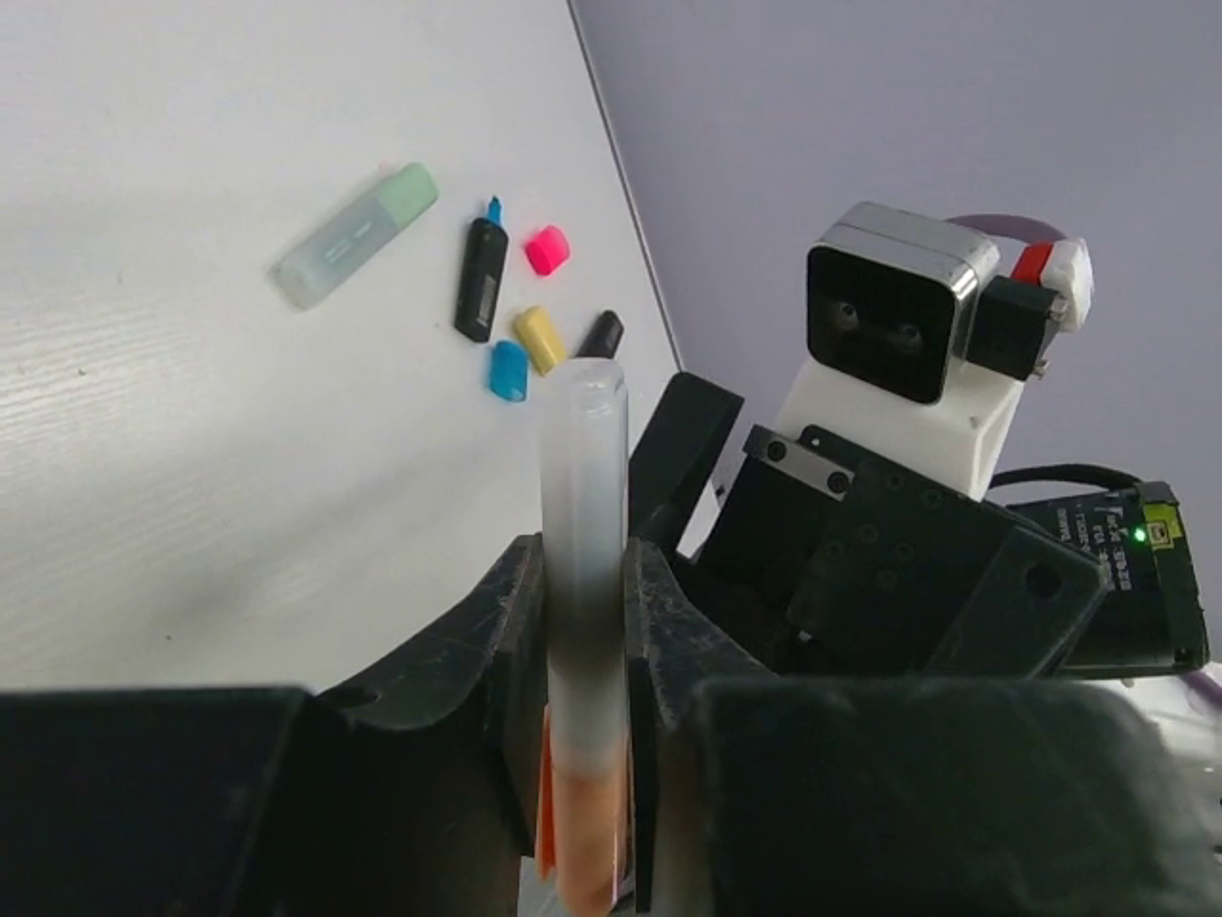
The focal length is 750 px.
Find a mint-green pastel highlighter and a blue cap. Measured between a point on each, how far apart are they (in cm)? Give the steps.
Mint-green pastel highlighter: at (388, 209), depth ≈ 37.6 cm
Blue cap: at (510, 363), depth ≈ 45.2 cm
Gap in the image plane ≈ 8.5 cm
Depth gap = 45.2 − 37.6 = 7.6 cm
Straight-line distance = √(gap in the image plane² + depth gap²) = √(8.5² + 7.6²) = 11.4 cm
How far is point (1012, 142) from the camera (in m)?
0.562
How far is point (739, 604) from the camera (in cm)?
21.0
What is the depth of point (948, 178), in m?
0.590
